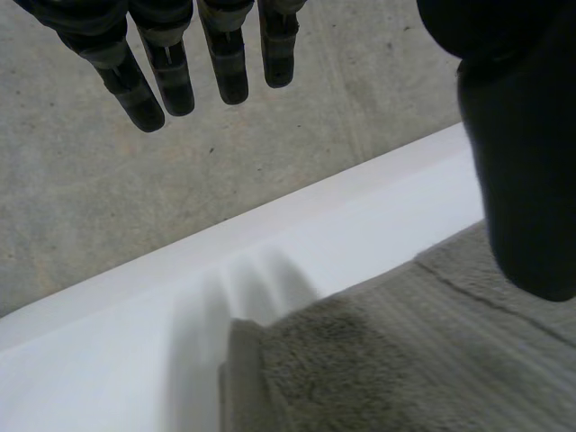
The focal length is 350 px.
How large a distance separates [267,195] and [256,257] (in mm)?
220

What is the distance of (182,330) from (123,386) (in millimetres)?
48

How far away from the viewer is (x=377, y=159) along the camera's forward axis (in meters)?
0.537

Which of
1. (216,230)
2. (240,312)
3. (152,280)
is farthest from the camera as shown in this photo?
(216,230)

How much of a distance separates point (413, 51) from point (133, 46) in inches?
15.90

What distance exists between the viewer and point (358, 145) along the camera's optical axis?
548 mm

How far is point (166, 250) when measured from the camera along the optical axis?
46.6cm

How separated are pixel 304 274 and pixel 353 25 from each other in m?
0.424

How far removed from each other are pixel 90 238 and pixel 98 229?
0.016 metres

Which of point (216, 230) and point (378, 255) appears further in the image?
point (216, 230)

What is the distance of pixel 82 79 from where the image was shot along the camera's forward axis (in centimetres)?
43.2

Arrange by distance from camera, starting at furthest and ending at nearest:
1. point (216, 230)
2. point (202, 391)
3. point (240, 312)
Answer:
1. point (216, 230)
2. point (240, 312)
3. point (202, 391)

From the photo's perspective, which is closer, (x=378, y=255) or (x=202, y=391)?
(x=202, y=391)

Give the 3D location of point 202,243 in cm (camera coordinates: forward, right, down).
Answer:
(43.4, -10.6, 3.0)

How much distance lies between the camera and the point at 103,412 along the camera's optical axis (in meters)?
0.179

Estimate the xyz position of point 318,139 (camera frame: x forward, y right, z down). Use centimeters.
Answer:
(52.9, 4.4, -11.8)

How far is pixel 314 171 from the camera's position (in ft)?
1.757

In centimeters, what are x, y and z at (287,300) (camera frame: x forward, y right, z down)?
(22.1, -0.1, 5.1)

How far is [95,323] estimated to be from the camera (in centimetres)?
30.2

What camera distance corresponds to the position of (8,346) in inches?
12.88

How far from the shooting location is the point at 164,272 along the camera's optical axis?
374mm

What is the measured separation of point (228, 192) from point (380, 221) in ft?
0.894

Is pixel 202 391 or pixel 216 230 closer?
pixel 202 391
